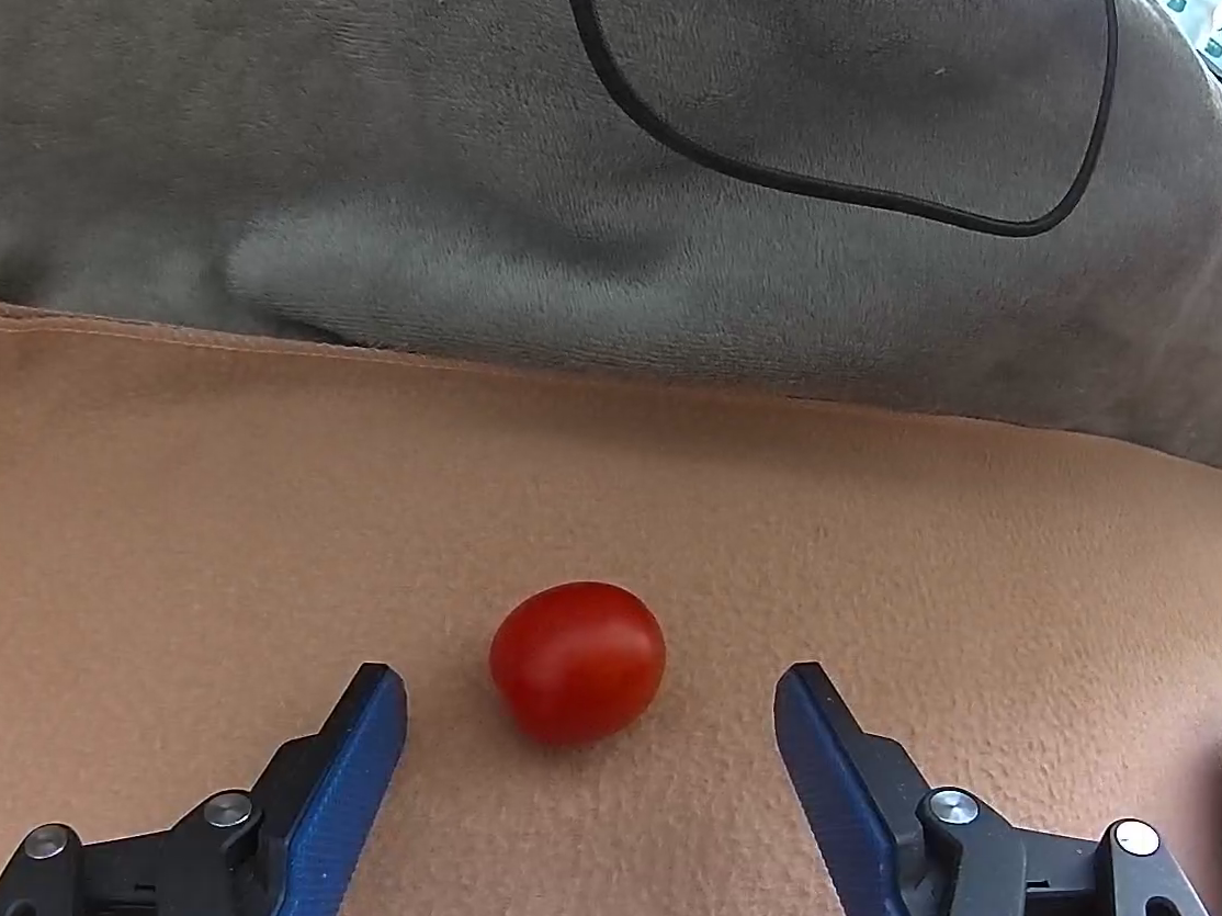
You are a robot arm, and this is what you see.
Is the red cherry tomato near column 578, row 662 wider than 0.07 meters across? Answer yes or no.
No
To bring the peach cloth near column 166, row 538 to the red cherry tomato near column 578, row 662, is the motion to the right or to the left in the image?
Right
